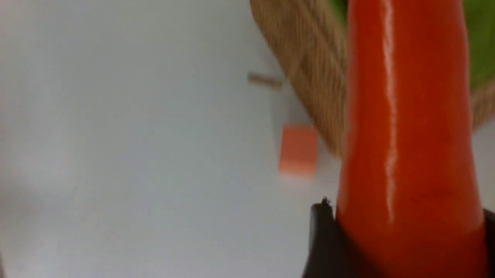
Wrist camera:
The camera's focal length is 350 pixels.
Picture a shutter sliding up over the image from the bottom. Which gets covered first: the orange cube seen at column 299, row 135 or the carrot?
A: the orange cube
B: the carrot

B: the carrot

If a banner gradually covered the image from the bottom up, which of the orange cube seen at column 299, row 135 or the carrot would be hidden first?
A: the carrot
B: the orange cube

A: the carrot

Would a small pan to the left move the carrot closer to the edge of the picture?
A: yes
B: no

A: yes

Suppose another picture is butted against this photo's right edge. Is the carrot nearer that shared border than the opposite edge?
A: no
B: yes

B: yes

